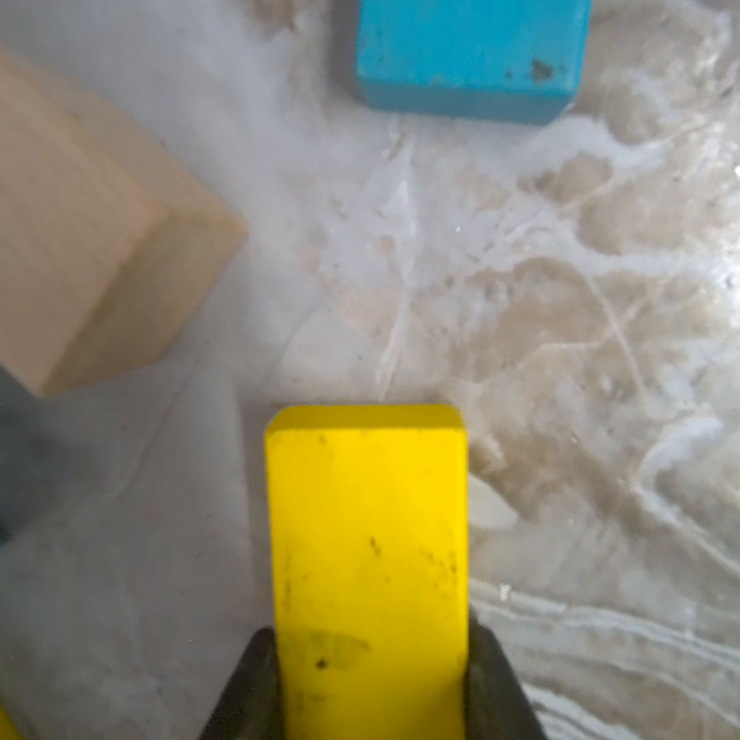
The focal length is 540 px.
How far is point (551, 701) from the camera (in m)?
0.09
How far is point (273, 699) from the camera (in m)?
0.07
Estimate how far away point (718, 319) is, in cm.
8.0
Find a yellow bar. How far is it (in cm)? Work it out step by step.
Position in the image: (365, 467)
Edges: (275, 610), (468, 609)
Span in pixels = sqrt((468 - 275)^2 + (610 - 609)^2) = 193 px
Physical span: about 2.6 cm
Depth = focal length * physical span / span in pixels = 540 * 2.6 / 193 = 7.3 cm
